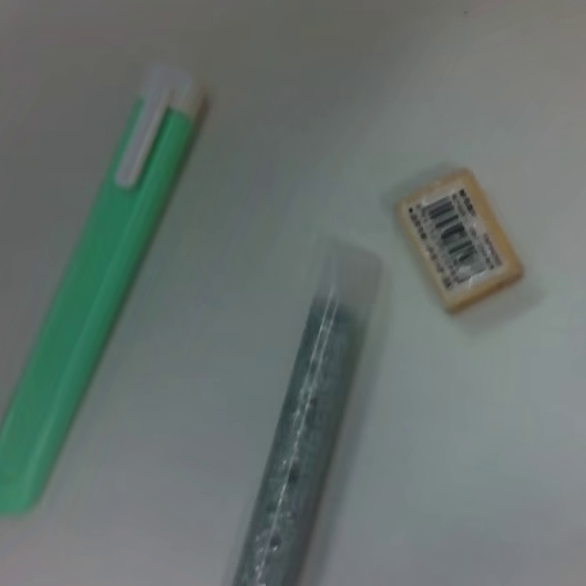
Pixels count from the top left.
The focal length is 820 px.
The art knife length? 125 mm
